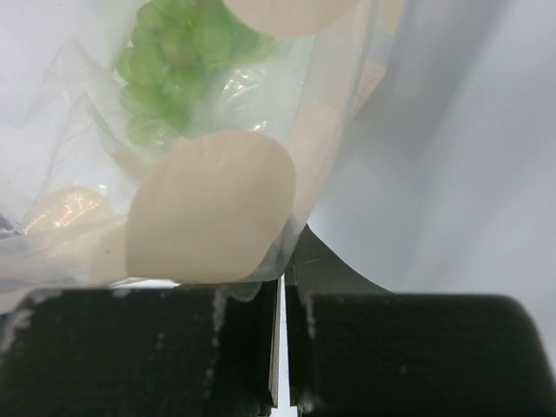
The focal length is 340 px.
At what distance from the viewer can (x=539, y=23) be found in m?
0.146

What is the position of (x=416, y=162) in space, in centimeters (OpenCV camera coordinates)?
(6.1, -1.7, 16.5)

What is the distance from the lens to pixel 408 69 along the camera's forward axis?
0.165m

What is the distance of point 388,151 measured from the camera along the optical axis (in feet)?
0.556

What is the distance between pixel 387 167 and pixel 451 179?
0.029m

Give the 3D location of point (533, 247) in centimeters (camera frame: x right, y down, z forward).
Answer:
(10.5, 2.1, 14.7)

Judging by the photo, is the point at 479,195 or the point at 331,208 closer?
the point at 479,195

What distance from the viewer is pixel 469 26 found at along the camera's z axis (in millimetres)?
155

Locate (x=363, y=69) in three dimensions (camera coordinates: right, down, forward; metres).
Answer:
(0.037, -0.065, 0.173)

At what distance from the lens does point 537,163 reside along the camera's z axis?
0.481 feet

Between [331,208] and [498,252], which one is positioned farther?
[331,208]

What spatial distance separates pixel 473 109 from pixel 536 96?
0.023 metres

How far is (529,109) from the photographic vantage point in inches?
5.79

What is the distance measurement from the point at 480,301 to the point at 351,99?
0.498ft

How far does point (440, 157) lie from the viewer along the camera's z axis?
16.0 centimetres

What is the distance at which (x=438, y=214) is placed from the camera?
16.2 centimetres

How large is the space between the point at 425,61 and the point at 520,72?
3.9cm

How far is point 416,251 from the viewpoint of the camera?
0.166m

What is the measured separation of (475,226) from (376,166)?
52mm

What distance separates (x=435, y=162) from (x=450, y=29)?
6.0cm
